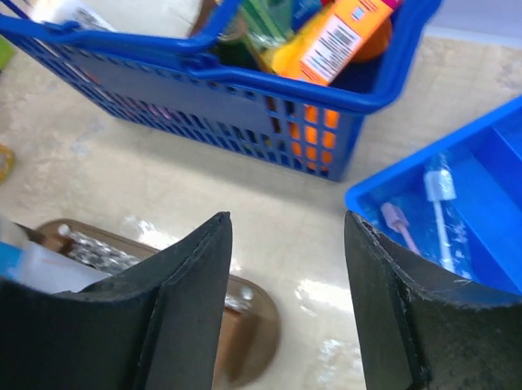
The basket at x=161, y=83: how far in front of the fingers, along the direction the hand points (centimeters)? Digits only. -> 18.0
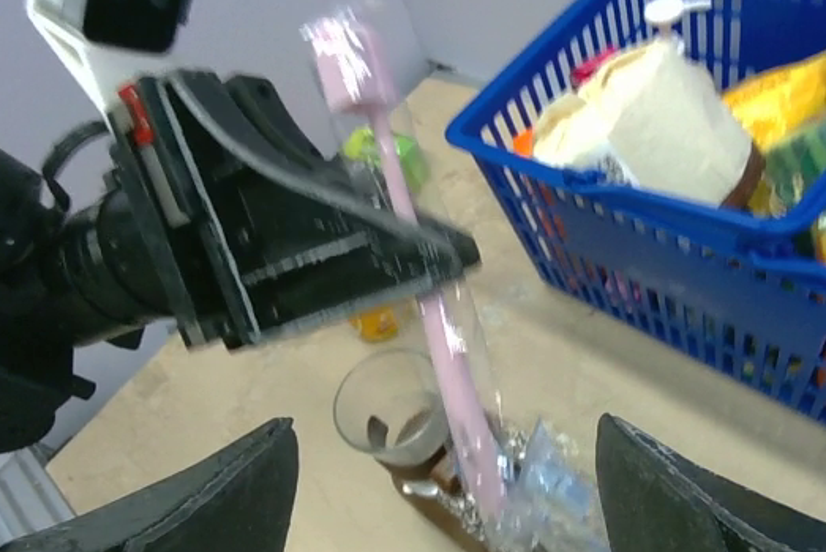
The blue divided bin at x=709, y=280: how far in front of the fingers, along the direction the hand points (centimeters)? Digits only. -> 20.6
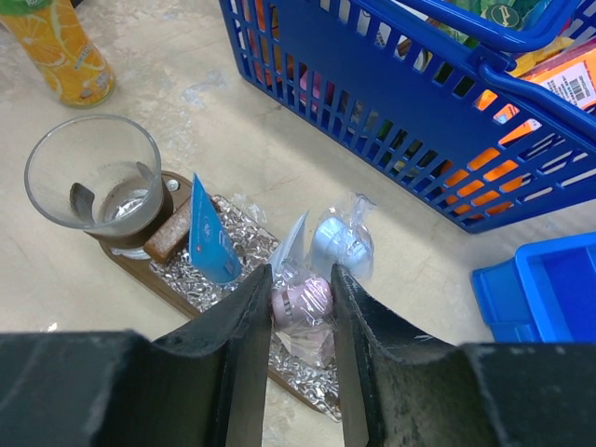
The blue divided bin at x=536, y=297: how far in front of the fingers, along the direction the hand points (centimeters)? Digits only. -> 6.3
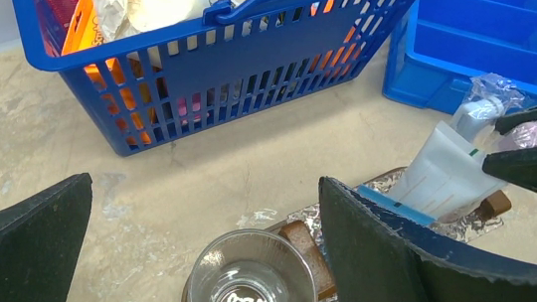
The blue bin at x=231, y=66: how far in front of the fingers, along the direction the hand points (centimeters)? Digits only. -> 20.0
